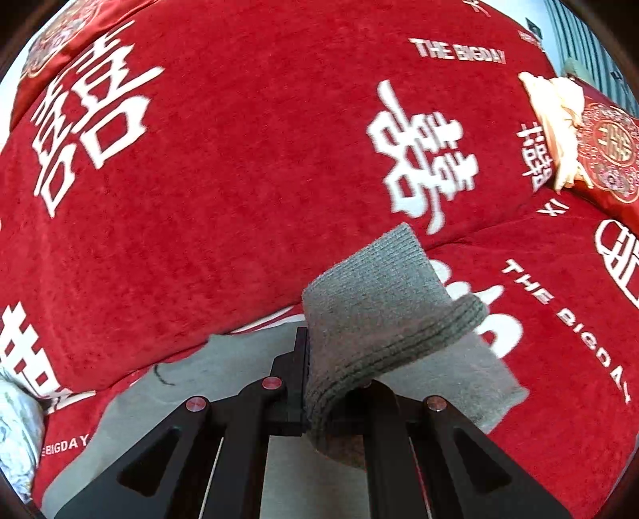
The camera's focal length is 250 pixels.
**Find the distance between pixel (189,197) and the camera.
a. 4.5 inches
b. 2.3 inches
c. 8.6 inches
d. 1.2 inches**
c. 8.6 inches

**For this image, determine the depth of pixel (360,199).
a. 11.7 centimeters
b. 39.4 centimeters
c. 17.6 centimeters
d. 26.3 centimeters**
d. 26.3 centimeters

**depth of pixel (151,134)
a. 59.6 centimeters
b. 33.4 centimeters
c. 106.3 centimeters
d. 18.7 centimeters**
d. 18.7 centimeters

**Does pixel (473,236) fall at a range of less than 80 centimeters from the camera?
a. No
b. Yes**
b. Yes

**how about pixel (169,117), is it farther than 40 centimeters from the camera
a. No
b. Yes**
a. No

